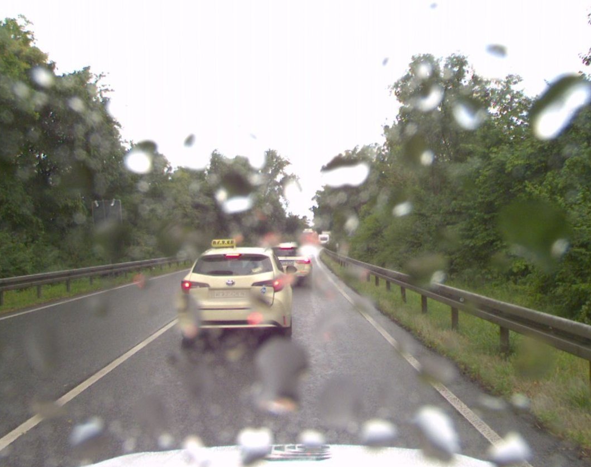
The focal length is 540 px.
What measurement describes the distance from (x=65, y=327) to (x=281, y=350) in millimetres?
4769

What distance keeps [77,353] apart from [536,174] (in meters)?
12.6

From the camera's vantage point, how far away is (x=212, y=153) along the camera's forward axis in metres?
68.0

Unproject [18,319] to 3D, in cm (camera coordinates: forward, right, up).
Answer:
(1108, -577, -177)

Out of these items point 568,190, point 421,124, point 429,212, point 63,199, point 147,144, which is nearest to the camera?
point 568,190

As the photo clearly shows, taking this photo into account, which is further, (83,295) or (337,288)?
(337,288)

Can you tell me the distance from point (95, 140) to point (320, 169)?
36.7 meters

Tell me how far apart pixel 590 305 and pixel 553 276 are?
127cm

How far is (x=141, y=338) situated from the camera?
28.3ft

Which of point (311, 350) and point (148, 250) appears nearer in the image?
point (311, 350)

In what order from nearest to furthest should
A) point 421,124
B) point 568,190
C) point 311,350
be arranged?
point 311,350, point 568,190, point 421,124

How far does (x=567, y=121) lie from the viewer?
1419cm

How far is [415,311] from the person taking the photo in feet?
34.5

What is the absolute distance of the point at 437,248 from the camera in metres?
21.9

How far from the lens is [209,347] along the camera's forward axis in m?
7.77

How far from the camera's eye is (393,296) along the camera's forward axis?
13536 mm

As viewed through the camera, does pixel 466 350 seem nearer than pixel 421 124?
Yes

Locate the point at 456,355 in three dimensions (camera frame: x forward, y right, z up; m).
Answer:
(6.86, 1.99, -1.51)

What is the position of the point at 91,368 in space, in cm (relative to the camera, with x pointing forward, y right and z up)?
(660, -254, -164)

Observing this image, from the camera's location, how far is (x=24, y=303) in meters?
14.1

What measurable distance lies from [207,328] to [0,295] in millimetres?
8106

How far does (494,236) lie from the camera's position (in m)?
16.1

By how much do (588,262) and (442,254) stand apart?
1122cm
